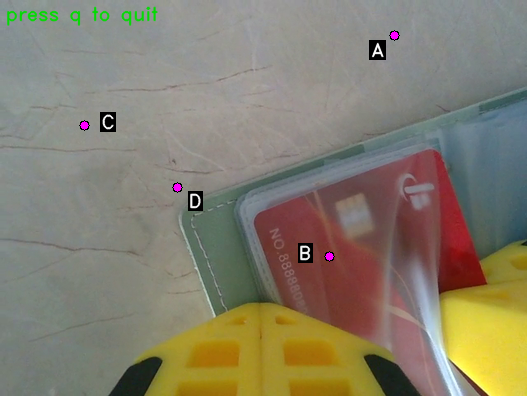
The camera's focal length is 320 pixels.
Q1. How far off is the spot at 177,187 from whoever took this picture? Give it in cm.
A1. 9

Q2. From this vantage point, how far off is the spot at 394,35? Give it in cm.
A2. 11

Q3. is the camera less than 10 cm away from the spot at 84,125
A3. yes

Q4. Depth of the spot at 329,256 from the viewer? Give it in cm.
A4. 9

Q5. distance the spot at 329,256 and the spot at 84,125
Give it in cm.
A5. 7

